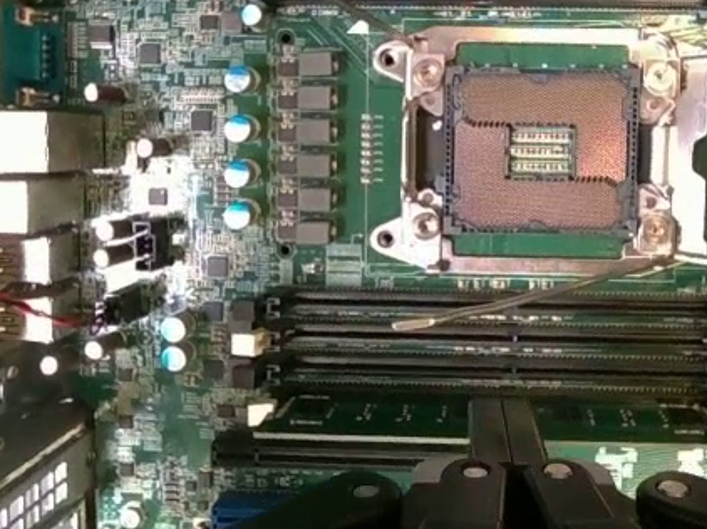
| the open CPU socket width across (metres) | 0.09 |
| the green stick camera range (metres) | 0.19 |
| the open CPU socket z-depth (metres) | 0.20 |
